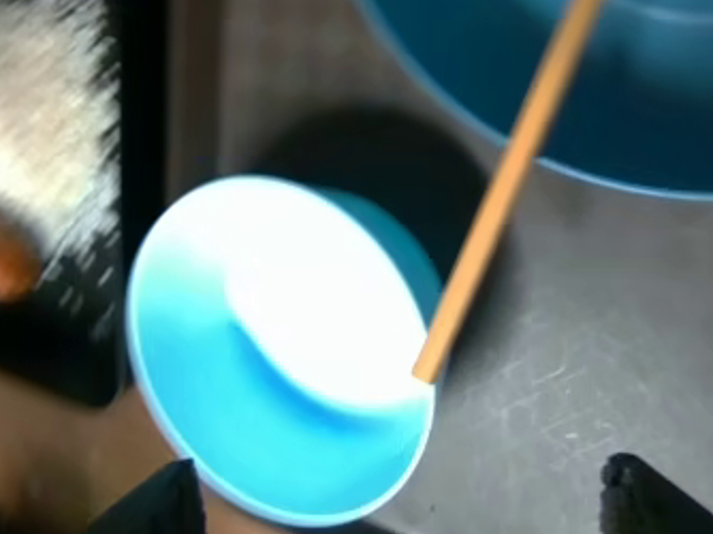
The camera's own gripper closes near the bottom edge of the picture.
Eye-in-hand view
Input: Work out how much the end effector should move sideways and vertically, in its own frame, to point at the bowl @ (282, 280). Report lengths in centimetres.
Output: Move the gripper 4.2 centimetres left and 4.8 centimetres down.
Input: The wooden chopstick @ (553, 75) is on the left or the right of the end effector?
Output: Right, I think.
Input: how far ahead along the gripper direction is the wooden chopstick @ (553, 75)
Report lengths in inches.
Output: 3.6 inches from the fingertips.
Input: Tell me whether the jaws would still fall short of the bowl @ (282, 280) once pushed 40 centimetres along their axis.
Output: No.
